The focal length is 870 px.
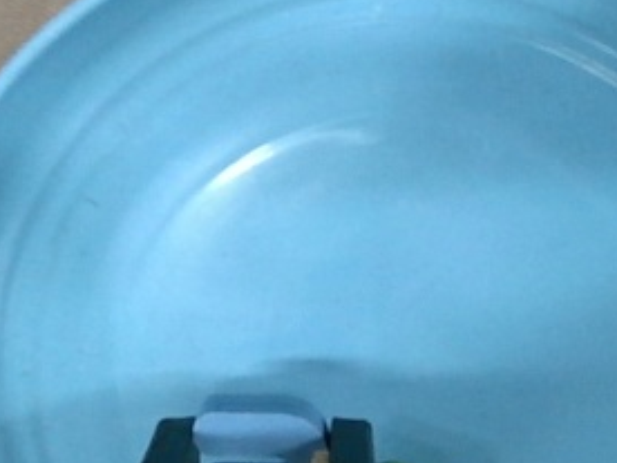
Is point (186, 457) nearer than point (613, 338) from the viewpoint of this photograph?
Yes

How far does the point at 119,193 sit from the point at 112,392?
44 mm

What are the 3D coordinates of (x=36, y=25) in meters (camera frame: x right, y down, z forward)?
(-0.057, -0.043, 0.180)

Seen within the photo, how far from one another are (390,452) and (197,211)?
0.065m

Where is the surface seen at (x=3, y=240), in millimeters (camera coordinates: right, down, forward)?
(-62, 2, 175)

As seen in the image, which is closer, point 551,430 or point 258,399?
point 258,399

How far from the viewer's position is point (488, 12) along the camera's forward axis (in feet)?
0.526

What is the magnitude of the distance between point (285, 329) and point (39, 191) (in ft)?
0.189

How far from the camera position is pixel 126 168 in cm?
17.7

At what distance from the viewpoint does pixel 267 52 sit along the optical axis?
16.8 centimetres

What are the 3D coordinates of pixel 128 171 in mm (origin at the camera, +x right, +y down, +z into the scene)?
(-37, -12, 177)

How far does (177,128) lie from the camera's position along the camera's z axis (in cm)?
17.4

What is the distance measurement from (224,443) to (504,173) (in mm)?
74

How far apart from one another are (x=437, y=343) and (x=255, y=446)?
4.7 cm

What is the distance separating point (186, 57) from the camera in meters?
0.168

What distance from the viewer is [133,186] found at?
17.8cm

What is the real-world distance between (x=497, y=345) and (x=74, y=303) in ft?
0.290

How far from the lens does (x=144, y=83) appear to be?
169 millimetres

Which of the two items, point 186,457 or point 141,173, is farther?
point 141,173

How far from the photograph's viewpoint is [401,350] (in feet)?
0.596

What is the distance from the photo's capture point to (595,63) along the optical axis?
0.161m
